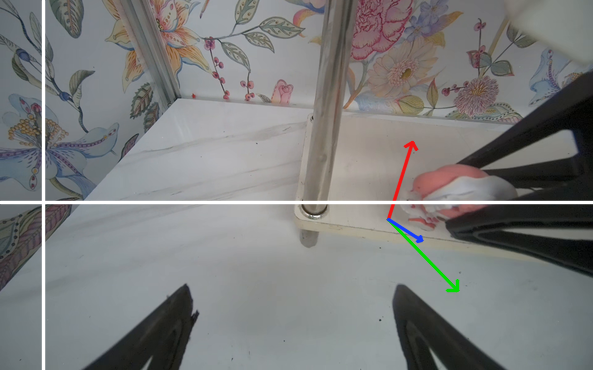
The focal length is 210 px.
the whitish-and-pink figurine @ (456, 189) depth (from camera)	12 centimetres
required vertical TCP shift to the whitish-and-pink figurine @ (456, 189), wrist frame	3 centimetres up
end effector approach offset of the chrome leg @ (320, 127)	8 centimetres
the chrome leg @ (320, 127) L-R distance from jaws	2 centimetres to the right
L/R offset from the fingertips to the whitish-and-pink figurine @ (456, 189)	9 centimetres to the right
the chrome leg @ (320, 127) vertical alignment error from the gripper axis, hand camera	5 centimetres up
